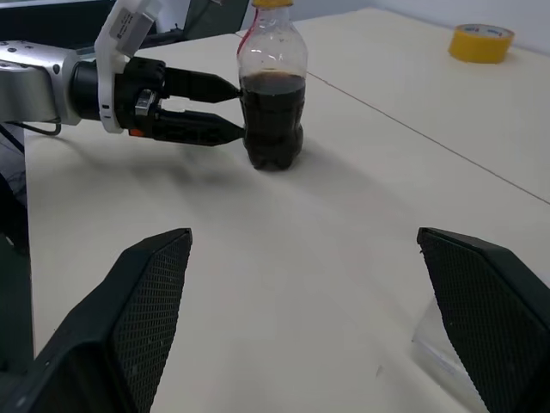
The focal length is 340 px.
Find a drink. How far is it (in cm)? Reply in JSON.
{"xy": [273, 95], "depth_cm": 28.4}
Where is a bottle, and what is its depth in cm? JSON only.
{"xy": [271, 53], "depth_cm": 27.0}
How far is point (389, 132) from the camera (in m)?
0.398
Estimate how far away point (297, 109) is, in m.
0.302
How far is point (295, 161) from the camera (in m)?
0.355
